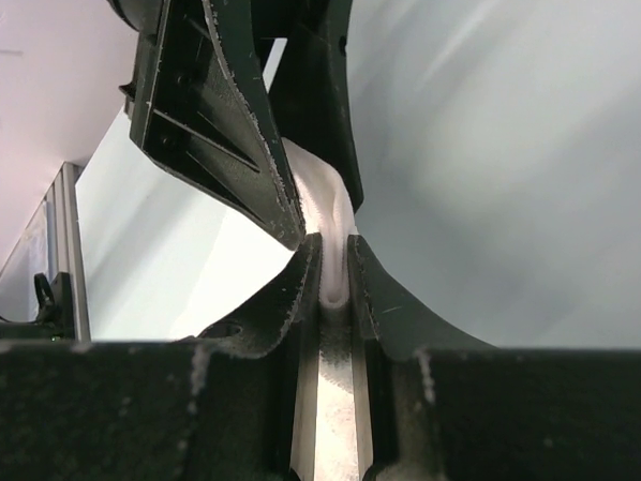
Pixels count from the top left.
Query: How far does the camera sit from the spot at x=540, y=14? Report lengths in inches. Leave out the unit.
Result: 8.5
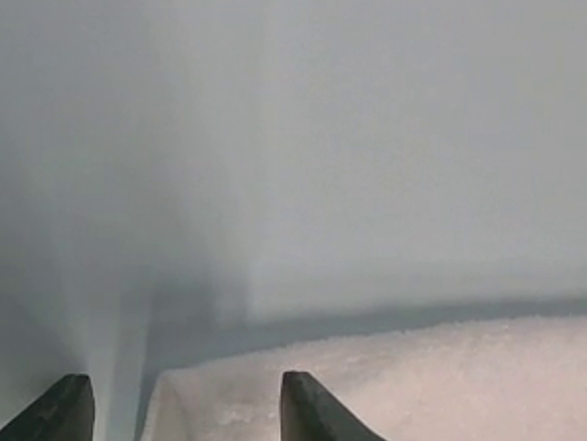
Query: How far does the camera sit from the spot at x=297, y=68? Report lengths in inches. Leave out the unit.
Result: 5.9
